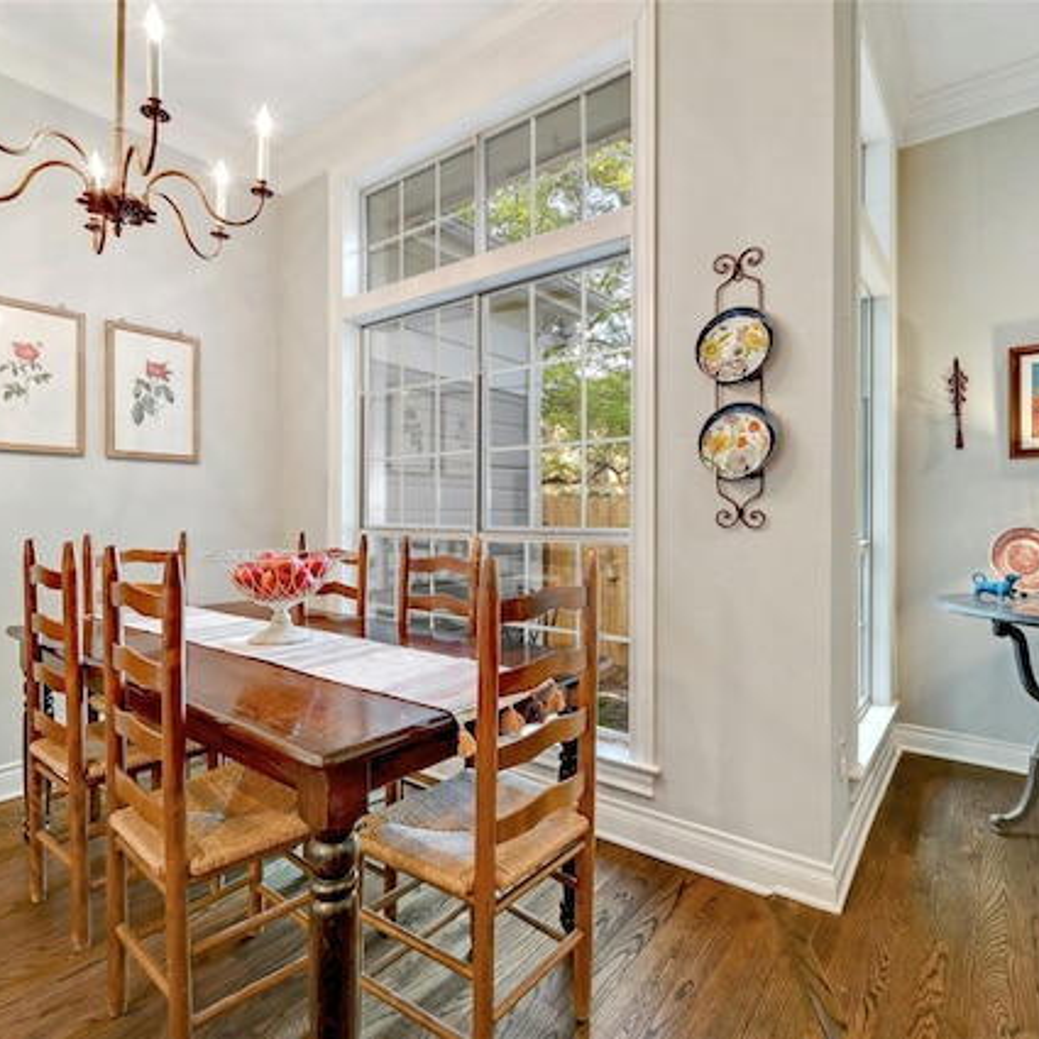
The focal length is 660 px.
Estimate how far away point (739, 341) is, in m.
2.043
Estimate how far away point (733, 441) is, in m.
2.027
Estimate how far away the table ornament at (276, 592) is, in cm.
184.7
